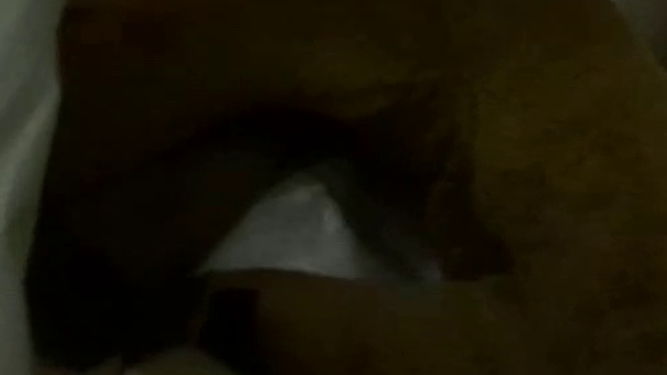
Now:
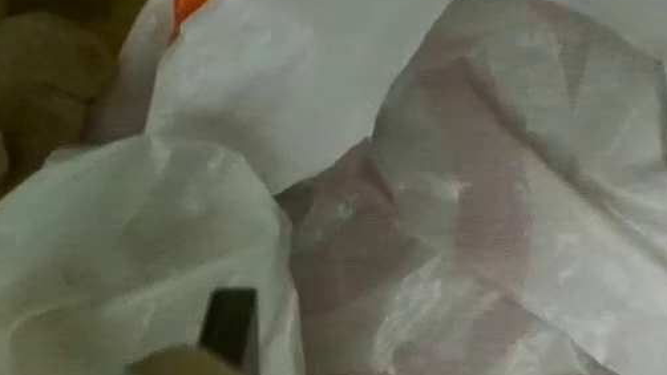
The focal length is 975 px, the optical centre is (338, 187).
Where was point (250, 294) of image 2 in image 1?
on the gripper
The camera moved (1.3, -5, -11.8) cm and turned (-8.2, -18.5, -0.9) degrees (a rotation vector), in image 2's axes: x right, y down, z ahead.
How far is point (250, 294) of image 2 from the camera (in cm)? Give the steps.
Same point in image 1: it moves with the camera, so can't triangulate
Estimated depth ≈ 14.9 cm
